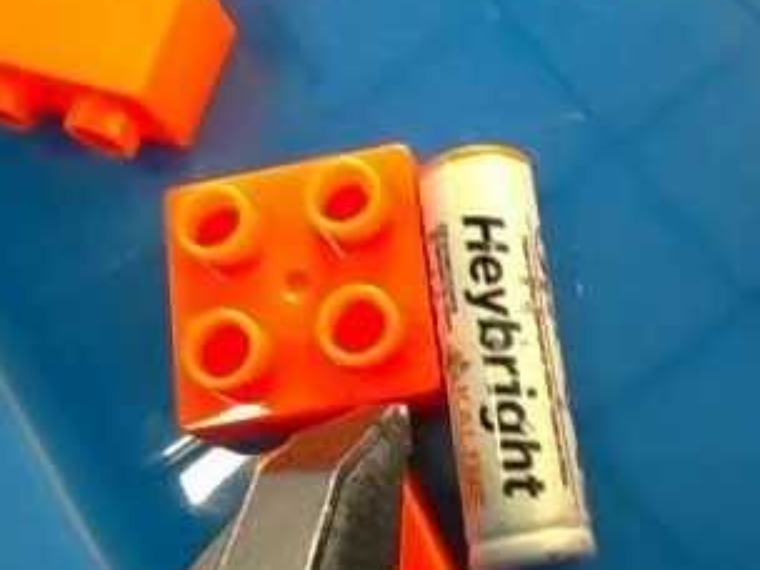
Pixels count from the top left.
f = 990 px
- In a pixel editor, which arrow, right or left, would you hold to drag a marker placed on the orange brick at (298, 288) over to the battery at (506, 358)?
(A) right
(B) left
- A
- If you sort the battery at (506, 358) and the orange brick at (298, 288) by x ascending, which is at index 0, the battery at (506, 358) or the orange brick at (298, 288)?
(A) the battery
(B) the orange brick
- B
